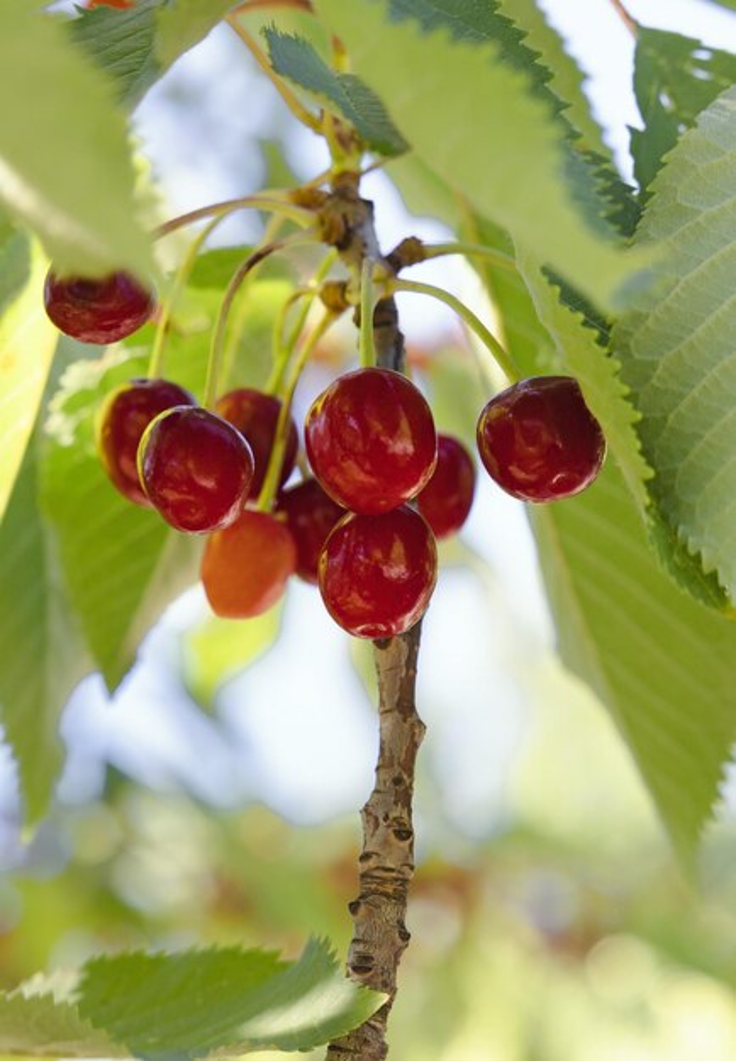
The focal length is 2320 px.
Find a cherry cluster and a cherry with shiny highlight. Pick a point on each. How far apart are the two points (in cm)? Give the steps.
Cherry cluster: at (346, 461), depth ≈ 35.9 cm
Cherry with shiny highlight: at (379, 572), depth ≈ 36.3 cm
Gap across the image ≈ 1.8 cm
Depth gap = 36.3 - 35.9 = 0.4 cm
Total distance = √(gap across the image² + depth gap²) = √(1.8² + 0.4²) = 1.8 cm
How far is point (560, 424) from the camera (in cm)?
36.2
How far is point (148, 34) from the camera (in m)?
0.35
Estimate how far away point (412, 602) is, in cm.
36.8
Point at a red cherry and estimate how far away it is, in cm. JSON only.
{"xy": [372, 439], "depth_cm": 35.5}
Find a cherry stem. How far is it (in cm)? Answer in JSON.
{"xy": [287, 414], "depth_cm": 42.2}
